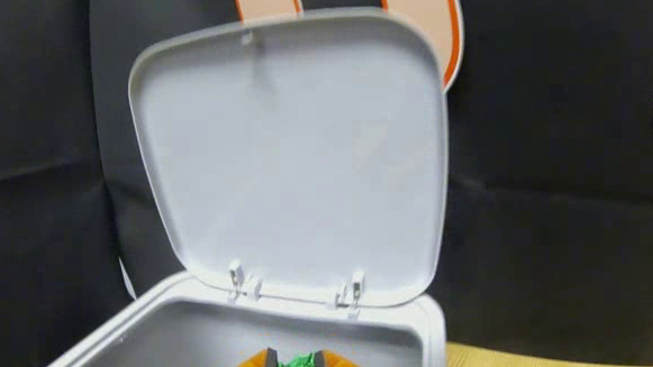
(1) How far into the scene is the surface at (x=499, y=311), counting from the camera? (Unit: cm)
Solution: 29.7
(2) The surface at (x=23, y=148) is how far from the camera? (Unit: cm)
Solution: 36.7
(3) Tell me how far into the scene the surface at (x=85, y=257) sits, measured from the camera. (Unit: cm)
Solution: 40.8
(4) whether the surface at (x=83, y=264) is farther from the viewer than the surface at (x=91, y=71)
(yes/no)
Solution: Yes
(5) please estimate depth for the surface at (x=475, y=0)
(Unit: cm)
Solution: 22.3
